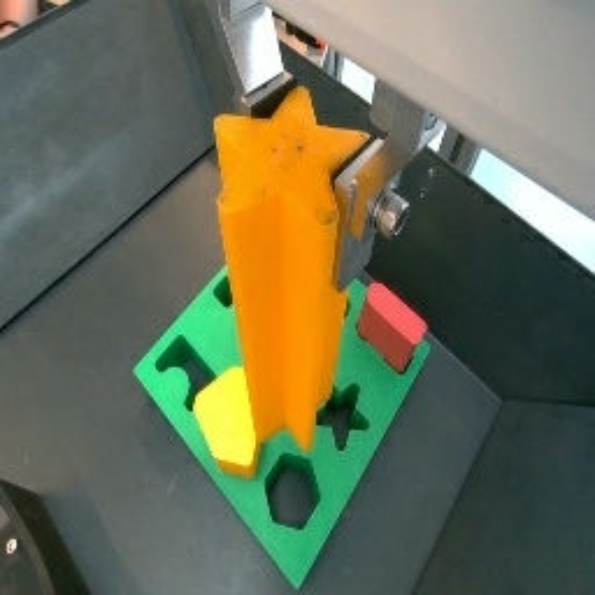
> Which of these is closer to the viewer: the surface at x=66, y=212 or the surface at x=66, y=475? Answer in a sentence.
Between the surface at x=66, y=475 and the surface at x=66, y=212, the nearer to the camera turns out to be the surface at x=66, y=475.
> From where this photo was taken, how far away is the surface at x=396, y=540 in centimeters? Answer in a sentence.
The distance between the lens and the surface at x=396, y=540 is 36.7 cm.
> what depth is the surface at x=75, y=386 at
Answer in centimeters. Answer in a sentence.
From the viewpoint of this photo, the surface at x=75, y=386 is 42.4 cm away.
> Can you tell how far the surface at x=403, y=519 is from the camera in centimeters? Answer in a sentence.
The camera is separated from the surface at x=403, y=519 by 37.5 cm.
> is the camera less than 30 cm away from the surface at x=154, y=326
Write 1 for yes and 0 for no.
0
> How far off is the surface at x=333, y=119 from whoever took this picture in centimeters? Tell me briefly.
The surface at x=333, y=119 sits 44.4 cm from the camera.
